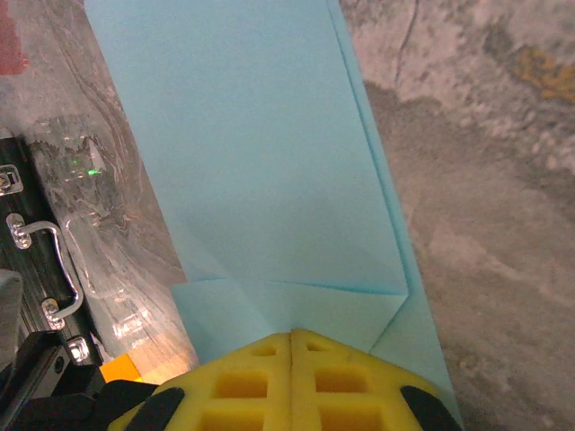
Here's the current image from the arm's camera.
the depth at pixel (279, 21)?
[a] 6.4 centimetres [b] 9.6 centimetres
a
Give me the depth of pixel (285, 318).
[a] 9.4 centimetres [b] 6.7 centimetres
a
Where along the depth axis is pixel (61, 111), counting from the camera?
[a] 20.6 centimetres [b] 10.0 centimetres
a
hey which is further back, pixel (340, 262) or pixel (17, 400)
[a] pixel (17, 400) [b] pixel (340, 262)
a
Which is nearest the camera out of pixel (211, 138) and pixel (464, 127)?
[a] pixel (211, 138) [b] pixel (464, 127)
b
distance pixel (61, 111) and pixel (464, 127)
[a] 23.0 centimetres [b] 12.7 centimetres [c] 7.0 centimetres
a
